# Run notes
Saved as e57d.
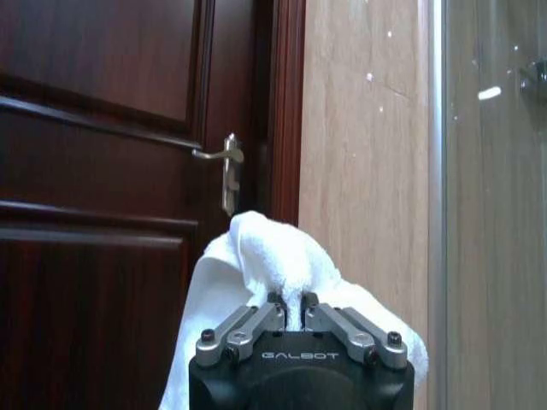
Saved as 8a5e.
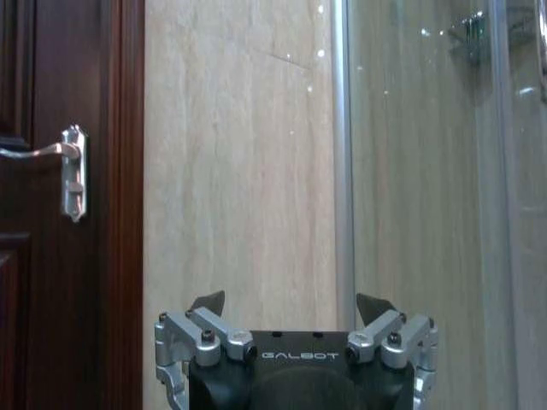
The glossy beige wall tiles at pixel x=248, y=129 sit 0.683 m from the camera.
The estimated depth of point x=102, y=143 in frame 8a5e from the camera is 0.563 m.
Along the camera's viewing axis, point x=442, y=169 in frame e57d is 0.881 m out.
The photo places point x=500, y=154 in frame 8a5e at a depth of 0.489 m.
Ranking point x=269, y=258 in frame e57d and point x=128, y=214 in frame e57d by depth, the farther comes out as point x=128, y=214 in frame e57d.
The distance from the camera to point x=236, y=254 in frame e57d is 0.233 m.
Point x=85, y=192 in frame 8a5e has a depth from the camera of 0.596 m.
